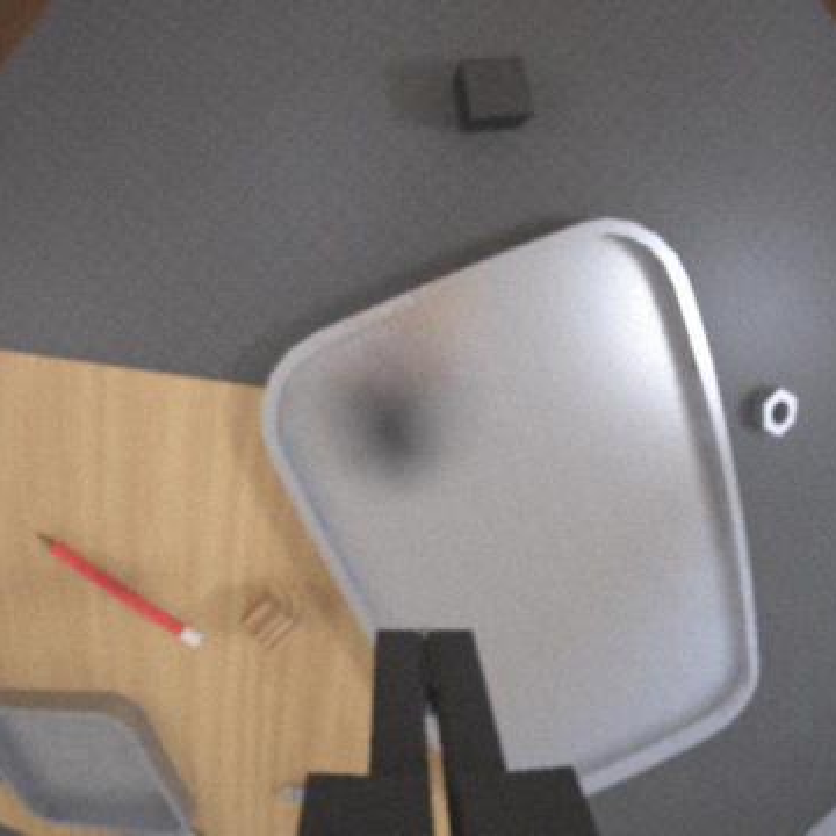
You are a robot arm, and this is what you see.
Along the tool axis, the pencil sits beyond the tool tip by 7.2 cm.
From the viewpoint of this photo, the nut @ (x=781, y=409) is 22.9 cm away.
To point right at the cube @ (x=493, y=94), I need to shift 2.7 cm right and 17.0 cm up.
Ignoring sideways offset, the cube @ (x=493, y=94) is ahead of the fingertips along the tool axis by 5.2 cm.
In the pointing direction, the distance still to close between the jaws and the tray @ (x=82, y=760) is 7.9 cm.
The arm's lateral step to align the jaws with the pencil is 13.2 cm left.
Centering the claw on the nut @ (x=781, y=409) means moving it 17.6 cm right and 5.3 cm up.
